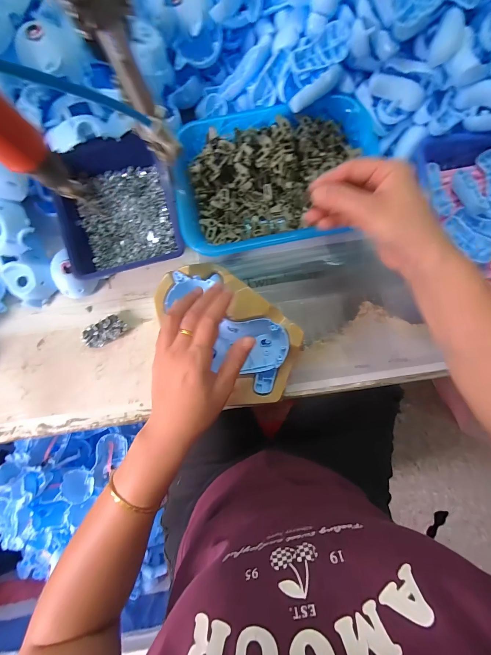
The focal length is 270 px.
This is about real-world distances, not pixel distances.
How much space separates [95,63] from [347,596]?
0.573m

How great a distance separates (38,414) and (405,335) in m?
0.504

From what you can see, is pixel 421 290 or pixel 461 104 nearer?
pixel 421 290

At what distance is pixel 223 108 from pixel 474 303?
1.285 feet

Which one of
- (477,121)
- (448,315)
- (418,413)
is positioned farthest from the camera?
(418,413)

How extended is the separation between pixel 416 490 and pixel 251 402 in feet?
3.264

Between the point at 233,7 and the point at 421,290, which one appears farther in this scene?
the point at 233,7

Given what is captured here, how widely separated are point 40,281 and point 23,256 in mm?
36

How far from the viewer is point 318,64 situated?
0.321 meters

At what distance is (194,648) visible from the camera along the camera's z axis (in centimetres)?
16.3

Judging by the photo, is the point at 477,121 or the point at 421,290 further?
the point at 477,121

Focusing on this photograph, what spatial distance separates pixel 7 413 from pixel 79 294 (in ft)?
0.610

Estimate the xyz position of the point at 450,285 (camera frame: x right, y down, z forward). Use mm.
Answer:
(175, -35, 232)

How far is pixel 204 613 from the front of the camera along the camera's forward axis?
17.7cm

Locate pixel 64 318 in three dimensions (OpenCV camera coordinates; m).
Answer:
(-0.259, -0.013, 0.388)

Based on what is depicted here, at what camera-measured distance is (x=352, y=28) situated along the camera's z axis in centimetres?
30.5

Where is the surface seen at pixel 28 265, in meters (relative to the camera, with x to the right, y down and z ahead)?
(-0.289, -0.083, 0.363)

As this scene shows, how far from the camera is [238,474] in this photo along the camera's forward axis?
395 millimetres

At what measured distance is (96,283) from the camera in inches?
15.17

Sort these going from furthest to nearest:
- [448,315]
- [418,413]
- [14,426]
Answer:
[418,413], [14,426], [448,315]

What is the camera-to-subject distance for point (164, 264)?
389 mm

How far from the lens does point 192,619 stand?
17.8 centimetres

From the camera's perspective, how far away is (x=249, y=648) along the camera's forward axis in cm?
15.8
